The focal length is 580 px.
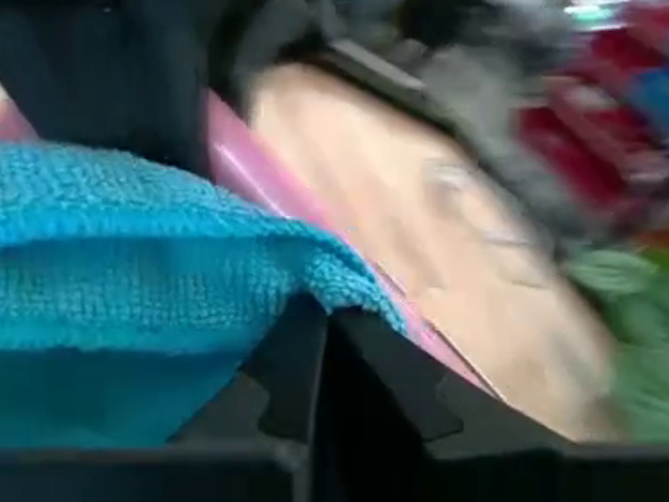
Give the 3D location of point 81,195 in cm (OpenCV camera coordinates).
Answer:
(-4.0, -0.9, 8.8)

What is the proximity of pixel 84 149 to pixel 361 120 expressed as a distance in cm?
57.6

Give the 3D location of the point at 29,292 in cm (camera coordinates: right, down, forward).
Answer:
(-4.8, 0.6, 8.6)

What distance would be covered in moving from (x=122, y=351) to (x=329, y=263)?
0.036 m

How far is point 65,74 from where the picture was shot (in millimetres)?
95

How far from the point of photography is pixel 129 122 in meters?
0.099

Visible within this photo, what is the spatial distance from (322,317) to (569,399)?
0.359 meters

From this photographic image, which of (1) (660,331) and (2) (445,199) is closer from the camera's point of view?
(1) (660,331)

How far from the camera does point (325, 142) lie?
0.533 m

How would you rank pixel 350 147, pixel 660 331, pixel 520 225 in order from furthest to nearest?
1. pixel 520 225
2. pixel 350 147
3. pixel 660 331

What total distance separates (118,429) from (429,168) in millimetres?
609

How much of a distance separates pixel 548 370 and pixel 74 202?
39.3cm

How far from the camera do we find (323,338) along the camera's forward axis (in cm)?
8.6

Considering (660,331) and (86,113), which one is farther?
(660,331)

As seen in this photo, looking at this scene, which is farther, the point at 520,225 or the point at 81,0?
the point at 520,225

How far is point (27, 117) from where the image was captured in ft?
0.316

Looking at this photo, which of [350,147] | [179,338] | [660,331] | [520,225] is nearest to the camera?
[179,338]

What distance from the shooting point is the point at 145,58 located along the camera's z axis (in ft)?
0.316

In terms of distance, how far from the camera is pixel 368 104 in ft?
2.395

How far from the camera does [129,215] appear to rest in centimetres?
8.8

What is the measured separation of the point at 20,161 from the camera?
9.2 cm

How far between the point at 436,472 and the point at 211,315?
47 millimetres

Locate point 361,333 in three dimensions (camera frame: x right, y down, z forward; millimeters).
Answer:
(4, 12, 88)
